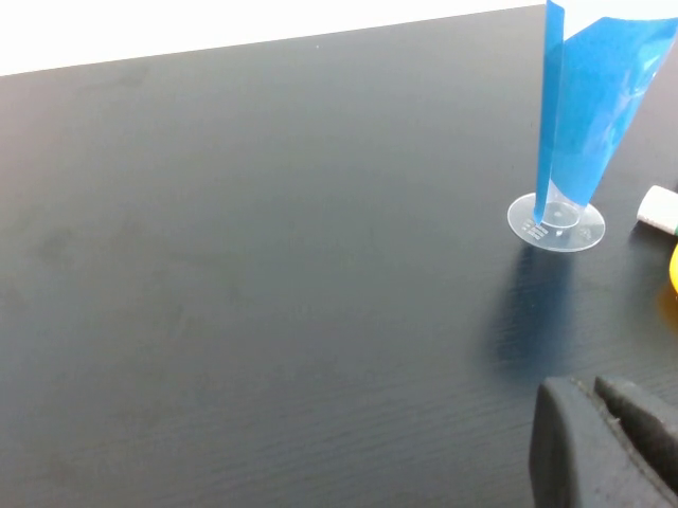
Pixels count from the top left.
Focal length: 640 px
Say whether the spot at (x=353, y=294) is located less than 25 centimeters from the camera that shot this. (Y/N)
N.
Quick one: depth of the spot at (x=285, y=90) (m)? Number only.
0.508
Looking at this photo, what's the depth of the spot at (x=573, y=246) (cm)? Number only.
34.7
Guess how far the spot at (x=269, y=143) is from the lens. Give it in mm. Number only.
445
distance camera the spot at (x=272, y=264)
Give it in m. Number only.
0.344
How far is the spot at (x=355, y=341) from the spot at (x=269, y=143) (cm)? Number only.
19.6
